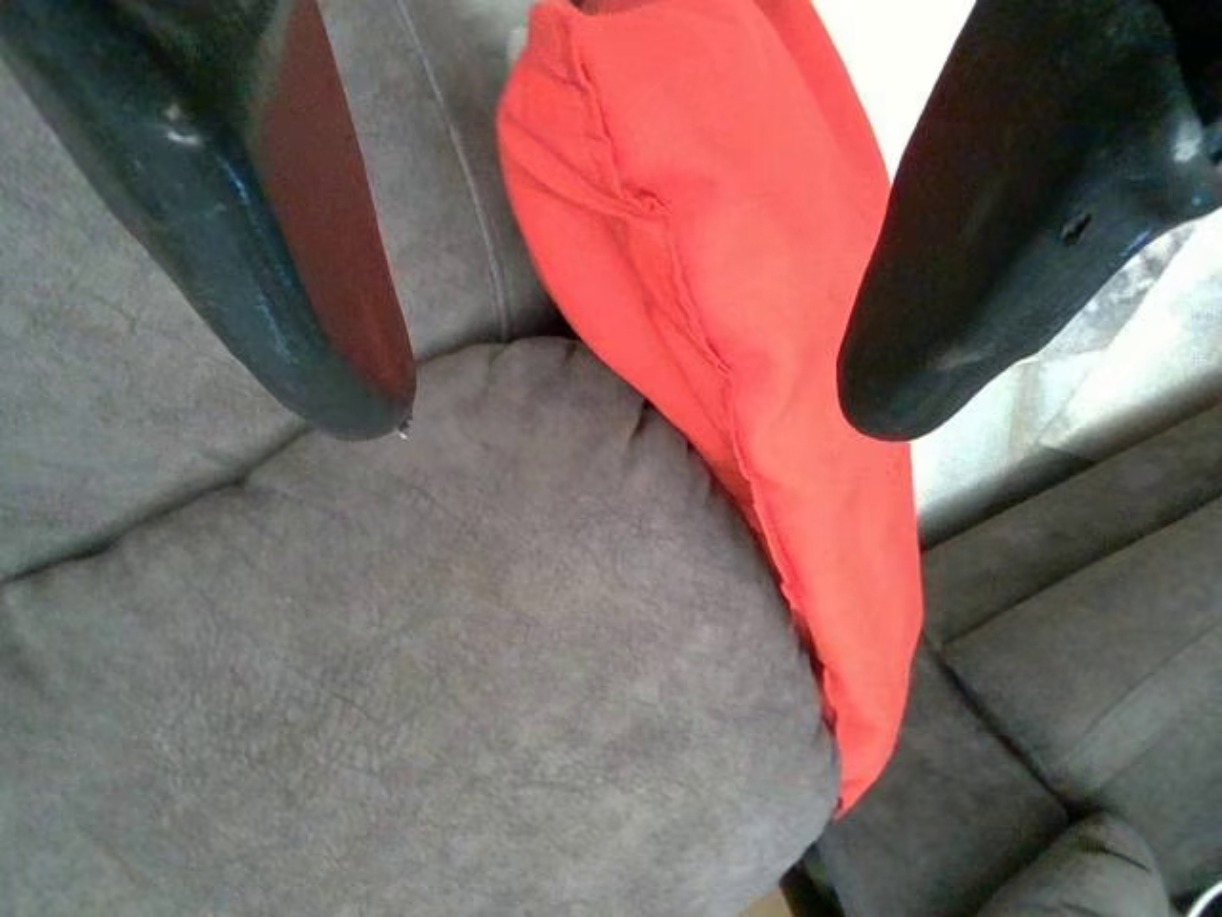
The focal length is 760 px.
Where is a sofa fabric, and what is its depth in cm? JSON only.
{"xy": [957, 816], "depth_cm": 79.2}
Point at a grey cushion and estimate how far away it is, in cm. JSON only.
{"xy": [478, 667], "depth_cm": 25.2}
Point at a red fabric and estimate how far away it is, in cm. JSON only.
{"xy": [697, 180], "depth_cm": 19.6}
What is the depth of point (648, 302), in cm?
22.3
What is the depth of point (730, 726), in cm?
27.9
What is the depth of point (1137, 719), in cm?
78.0
